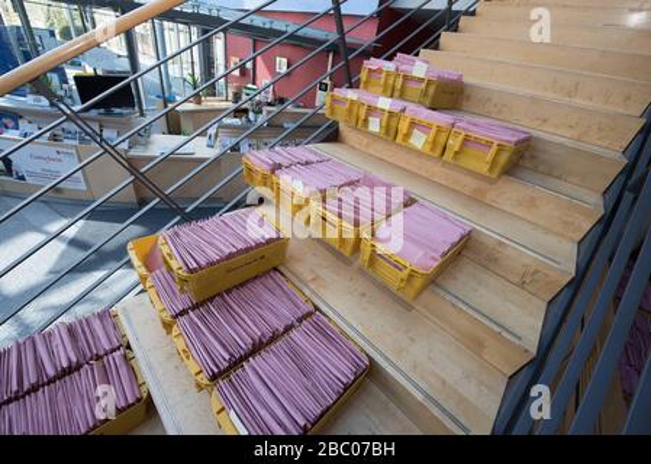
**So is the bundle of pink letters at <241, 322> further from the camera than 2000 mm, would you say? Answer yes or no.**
No

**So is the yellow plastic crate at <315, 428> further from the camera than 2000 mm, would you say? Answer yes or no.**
No

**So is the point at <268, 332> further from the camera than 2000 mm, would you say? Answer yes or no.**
No

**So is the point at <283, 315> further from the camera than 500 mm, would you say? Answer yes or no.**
Yes

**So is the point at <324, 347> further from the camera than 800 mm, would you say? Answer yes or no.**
Yes

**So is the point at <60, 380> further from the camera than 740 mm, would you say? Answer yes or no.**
Yes

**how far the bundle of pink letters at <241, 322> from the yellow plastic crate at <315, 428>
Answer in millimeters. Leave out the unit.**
354

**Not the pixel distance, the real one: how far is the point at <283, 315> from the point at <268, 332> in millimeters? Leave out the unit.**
75

